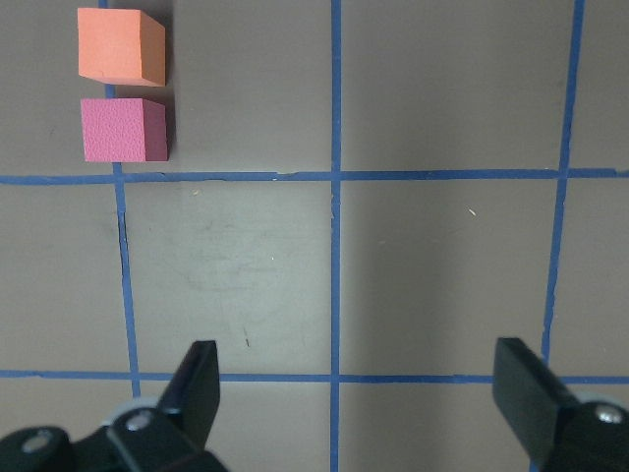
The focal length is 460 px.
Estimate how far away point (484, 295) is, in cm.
51.5
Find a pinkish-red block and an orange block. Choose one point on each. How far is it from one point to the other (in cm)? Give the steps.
Pinkish-red block: pixel (123, 128), depth: about 43.9 cm
Orange block: pixel (121, 41), depth: about 42.5 cm
Difference in the image plane: about 7.7 cm
Depth difference = 43.9 - 42.5 = 1.4 cm
Straight-line distance = sqrt(difference in the image plane^2 + depth difference^2) = sqrt(7.7^2 + 1.4^2) = 7.8 cm
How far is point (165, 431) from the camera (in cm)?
9.5
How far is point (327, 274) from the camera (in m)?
0.519
